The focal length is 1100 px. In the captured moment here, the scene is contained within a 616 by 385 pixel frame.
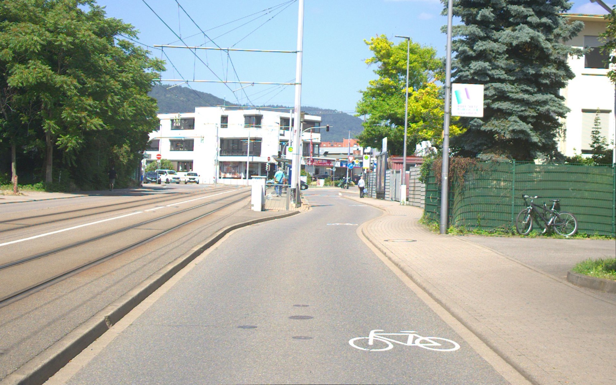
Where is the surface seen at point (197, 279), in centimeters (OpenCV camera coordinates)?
(-158, 132, 1602)

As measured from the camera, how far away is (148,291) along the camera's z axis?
13.2 meters

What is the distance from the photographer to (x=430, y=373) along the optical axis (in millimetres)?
8650

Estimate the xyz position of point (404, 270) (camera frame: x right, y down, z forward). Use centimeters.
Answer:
(161, 133, 1791)

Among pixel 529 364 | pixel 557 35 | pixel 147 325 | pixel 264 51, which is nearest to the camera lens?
pixel 529 364

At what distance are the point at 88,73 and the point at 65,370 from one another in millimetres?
55396

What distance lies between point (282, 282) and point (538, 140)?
20.5 metres

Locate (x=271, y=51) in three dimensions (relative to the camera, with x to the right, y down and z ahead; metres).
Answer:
(-1.64, -6.54, 52.84)

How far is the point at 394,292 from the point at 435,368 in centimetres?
574

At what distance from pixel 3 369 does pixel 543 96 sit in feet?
93.5

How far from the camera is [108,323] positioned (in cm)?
1034

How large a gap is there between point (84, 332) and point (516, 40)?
1057 inches

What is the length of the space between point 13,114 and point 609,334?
64.8m

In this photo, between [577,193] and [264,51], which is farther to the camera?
[264,51]

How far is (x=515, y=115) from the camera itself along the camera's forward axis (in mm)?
34495

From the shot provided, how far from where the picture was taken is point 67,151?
241 feet

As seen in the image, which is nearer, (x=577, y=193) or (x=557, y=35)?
(x=577, y=193)

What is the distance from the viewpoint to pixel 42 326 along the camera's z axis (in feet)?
32.4

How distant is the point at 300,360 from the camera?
30.0ft

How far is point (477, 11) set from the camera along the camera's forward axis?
35.0 m

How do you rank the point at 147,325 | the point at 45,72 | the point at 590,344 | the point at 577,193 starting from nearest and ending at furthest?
1. the point at 590,344
2. the point at 147,325
3. the point at 577,193
4. the point at 45,72

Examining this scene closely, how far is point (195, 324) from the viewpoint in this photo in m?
11.2

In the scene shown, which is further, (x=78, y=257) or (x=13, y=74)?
(x=13, y=74)
